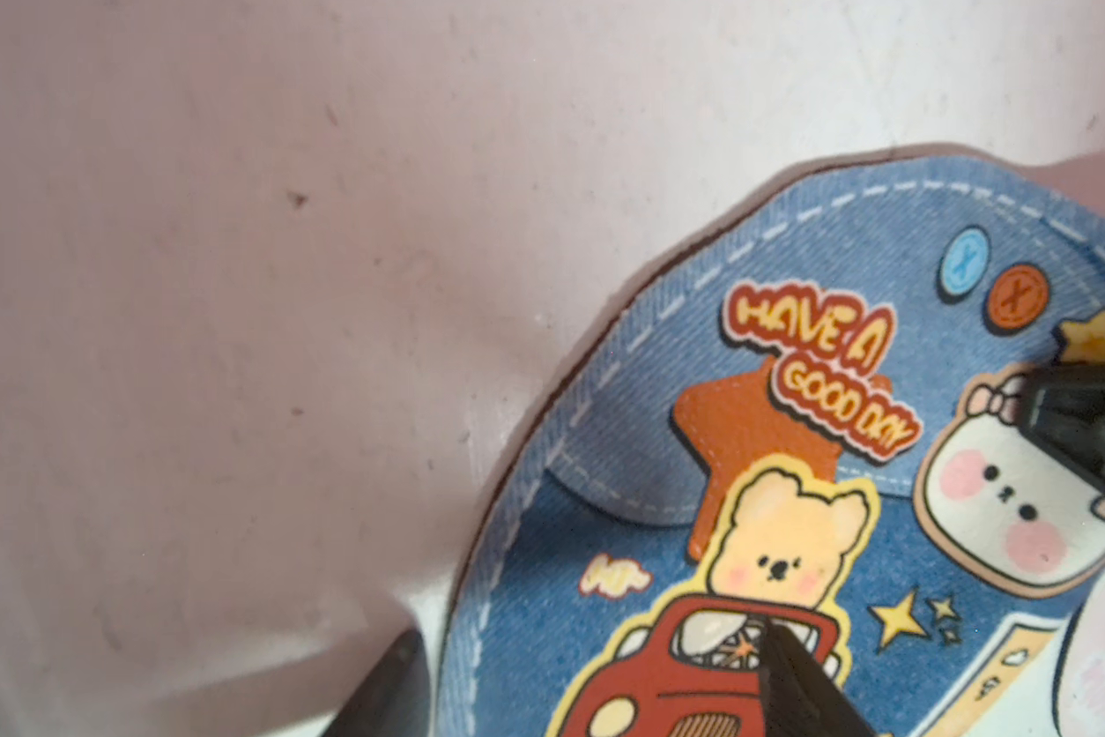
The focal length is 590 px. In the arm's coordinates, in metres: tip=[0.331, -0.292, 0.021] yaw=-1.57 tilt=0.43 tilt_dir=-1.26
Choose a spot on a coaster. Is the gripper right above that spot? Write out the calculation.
Coaster: pixel (775, 460)
Where the gripper would land: (564, 623)
Error right in the image ≈ 0.042 m
Error up in the image ≈ 0.021 m
Image right, in the arm's axes = (cos(yaw), sin(yaw)) = (cos(-1.57), sin(-1.57)) = (0.001, -1.000)
Image up, in the arm's axes = (-sin(yaw), cos(yaw)) = (1.000, 0.001)
Move = error right × image right + error up × image up = 0.042 × (0.001, -1.000) + 0.021 × (1.000, 0.001) = (0.021, -0.042) m
New position = tip + move = (0.331, -0.292) + (0.021, -0.042) = (0.352, -0.334) m
Length of the move = √(0.021² + (-0.042)²) = 0.047 m
Lined up (within 0.02 m)? 0.047 ≥ 0.02, so no
